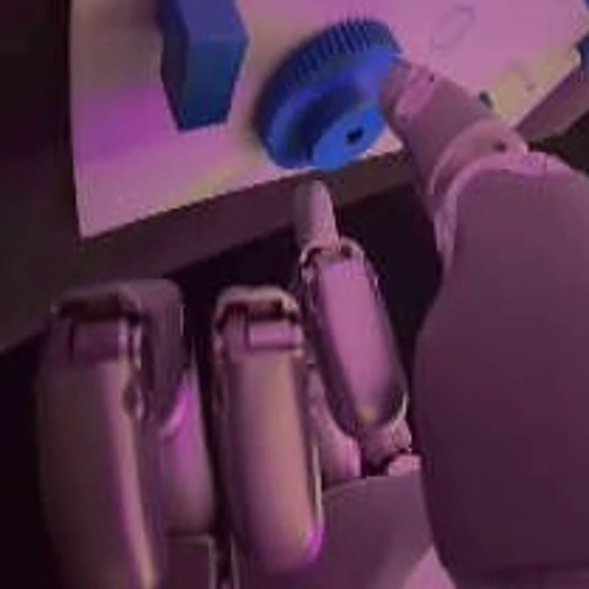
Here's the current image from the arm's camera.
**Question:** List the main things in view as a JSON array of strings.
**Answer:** ["blue gear", "blue block", "pale sheet with outlines drawn on it", "robot hand"]

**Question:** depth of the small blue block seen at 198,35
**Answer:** 6.2 centimetres

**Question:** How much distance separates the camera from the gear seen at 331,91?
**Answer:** 11.6 centimetres

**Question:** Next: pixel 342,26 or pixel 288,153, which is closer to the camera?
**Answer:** pixel 342,26

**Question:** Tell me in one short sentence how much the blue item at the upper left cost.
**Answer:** I can't tell what the blue block cost from a photo.

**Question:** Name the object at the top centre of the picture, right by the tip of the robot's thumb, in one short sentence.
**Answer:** It is a blue gear with teeth around its rim.

